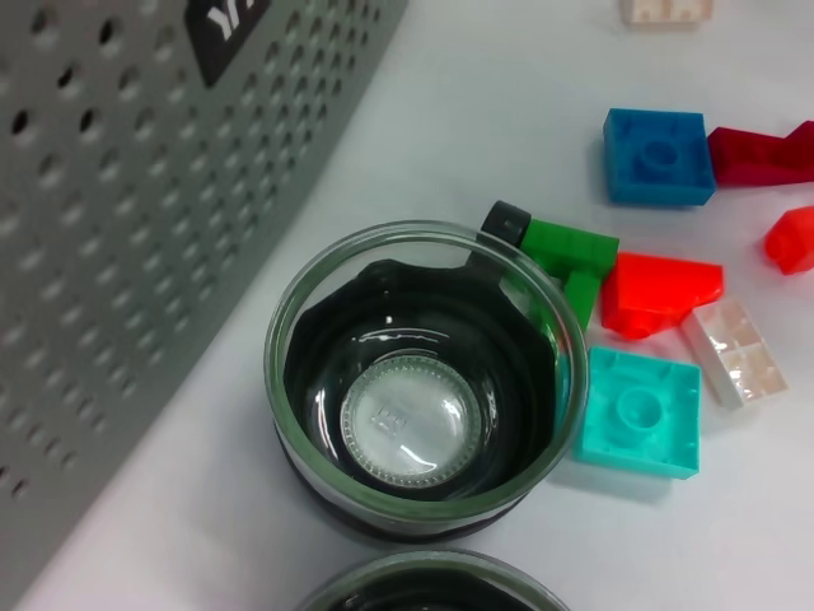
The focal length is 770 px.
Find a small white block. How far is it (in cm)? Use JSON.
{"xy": [733, 355], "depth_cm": 22.5}
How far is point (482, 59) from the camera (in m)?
0.284
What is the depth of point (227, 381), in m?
0.225
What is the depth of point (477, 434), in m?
0.221
